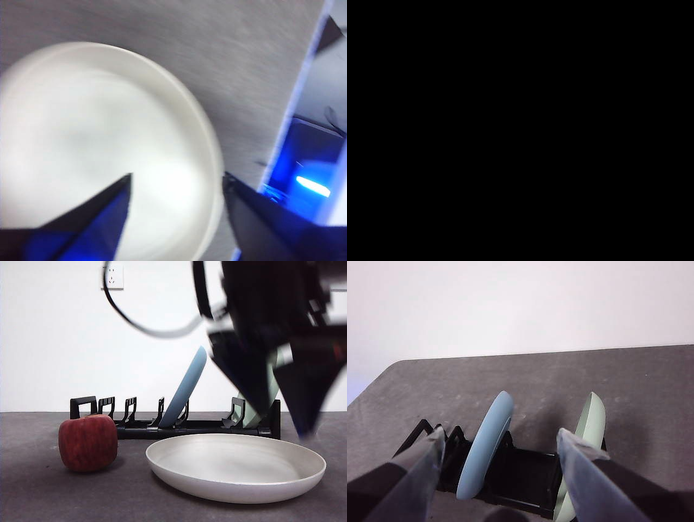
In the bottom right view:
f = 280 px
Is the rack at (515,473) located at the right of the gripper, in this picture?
yep
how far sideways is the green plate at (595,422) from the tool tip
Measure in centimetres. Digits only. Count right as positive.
+11.7
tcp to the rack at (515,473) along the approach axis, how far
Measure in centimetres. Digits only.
32.2
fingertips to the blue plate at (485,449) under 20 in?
yep
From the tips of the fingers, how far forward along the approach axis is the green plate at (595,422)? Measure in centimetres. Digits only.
19.0
